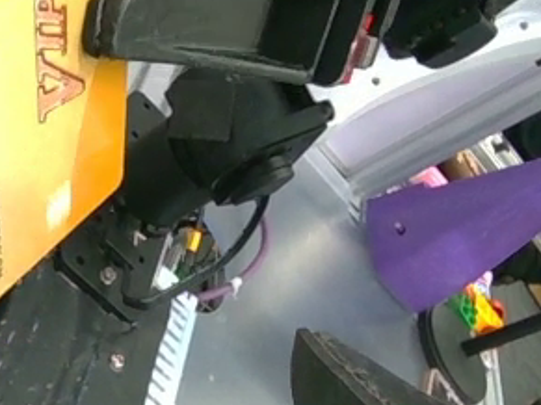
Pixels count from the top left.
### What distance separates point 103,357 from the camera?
From where the picture was taken, point 103,357 is about 46.0 cm away.

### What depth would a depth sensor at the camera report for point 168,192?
In this image, the depth of point 168,192 is roughly 50.8 cm.

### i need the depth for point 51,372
As far as I can tell, point 51,372 is 42.4 cm from the camera.

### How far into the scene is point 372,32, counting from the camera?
The photo places point 372,32 at a depth of 22.9 cm.

